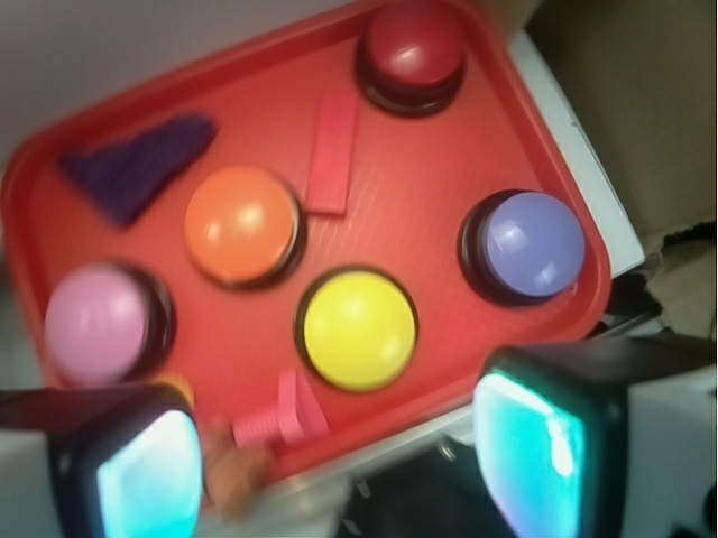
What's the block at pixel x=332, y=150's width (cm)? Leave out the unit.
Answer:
2.8
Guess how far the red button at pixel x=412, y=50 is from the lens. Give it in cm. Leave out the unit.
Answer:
25.4
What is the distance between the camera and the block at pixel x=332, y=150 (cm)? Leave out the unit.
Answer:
27.3
